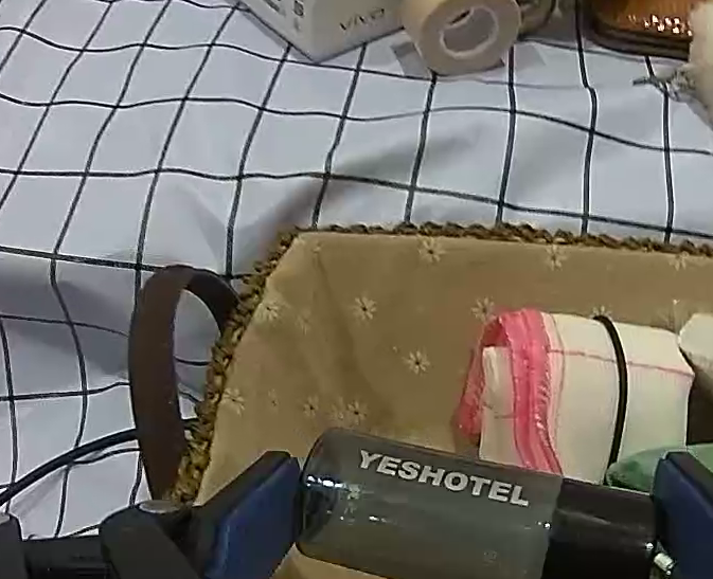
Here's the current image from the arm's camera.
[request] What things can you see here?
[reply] There is a lined basket holding a bottle and a banded white-and-pink cloth, with a tape roll, a white box and a shiny brown item behind it on a checked cloth.
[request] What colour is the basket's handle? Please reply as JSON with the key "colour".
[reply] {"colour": "dark brown"}
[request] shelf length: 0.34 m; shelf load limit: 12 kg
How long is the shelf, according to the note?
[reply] 0.34 m
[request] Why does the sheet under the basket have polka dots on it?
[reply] It has a grid of dark lines, not polka dots.
[request] what is distance between the grey YESHOTEL bottle at (x=432, y=509) and the brown case at (x=651, y=17)
[reply] ~309 mm
